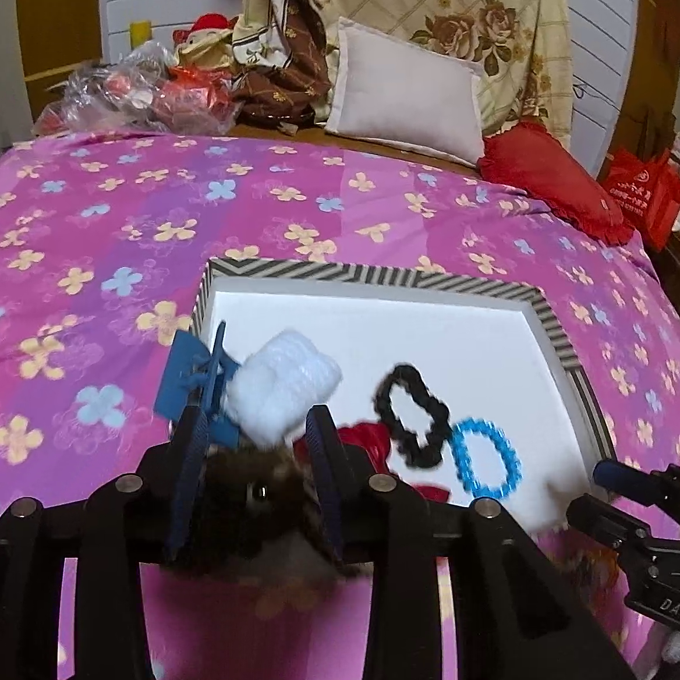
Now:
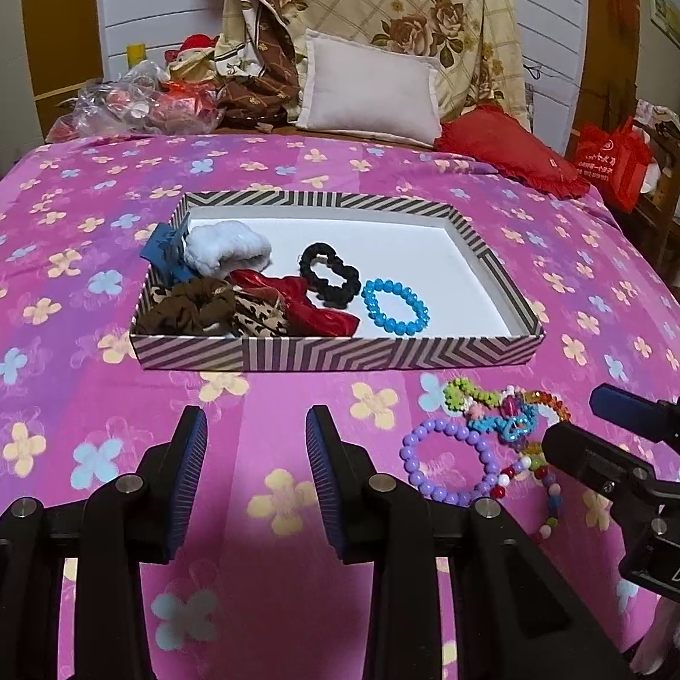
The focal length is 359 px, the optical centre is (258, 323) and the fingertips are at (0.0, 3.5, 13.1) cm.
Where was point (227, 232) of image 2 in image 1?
[285, 365]
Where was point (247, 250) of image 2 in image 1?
[315, 398]
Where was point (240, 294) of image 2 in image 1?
[307, 478]
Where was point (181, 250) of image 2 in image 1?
[218, 396]
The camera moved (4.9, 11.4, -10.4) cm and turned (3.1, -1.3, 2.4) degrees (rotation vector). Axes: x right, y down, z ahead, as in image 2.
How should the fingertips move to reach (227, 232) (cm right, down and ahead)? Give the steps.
In image 1: (285, 365)
Lens distortion: small
With the camera's turn undone = (285, 365) rotated by (-3.1, 1.3, -2.4) degrees = (296, 384)
Parallax in y = 384 - 232 = 152 px
Pixels from centre = 384 - 323 = 61 px
Depth = (focal length * move down - pixels from centre * move ahead) / parallax = (359 * 11.4 - 61 * (-10.4)) / 152 = (4092.6 - (-634.4)) / 152 = 4727 / 152 = 31.1 cm
Right of the camera: about -2.7 cm
Down from the camera: about -8.2 cm
From the fingertips = (right, down, depth) - fingertips = (-2.7, -8.2, 31.1) - (0.0, 3.5, 13.1) = (-2.7, -11.7, 18.0) cm
If I closed now, would that point be between the fingertips? no
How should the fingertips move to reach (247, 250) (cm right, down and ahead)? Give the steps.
In image 1: (315, 398)
Lens distortion: small
With the camera's turn undone = (315, 398) rotated by (-3.1, 1.3, -2.4) degrees = (328, 416)
Parallax in y = 416 - 250 = 166 px
Pixels from centre = 416 - 323 = 93 px
Depth = (focal length * move down - pixels from centre * move ahead) / parallax = (359 * 11.4 - 93 * (-10.4)) / 166 = (4092.6 - (-967.2)) / 166 = 5059.8 / 166 = 30.5 cm
Right of the camera = (x - centre x) * depth / focal length = (247 - 258) * 30.5 / 359 = -0.9 cm
Down from the camera = (y - centre y) * depth / focal length = (250 - 323) * 30.5 / 359 = -6.2 cm
From the fingertips = (right, down, depth) - fingertips = (-0.9, -6.2, 30.5) - (0.0, 3.5, 13.1) = (-0.9, -9.7, 17.4) cm
If I closed now, would that point be between the fingertips? no
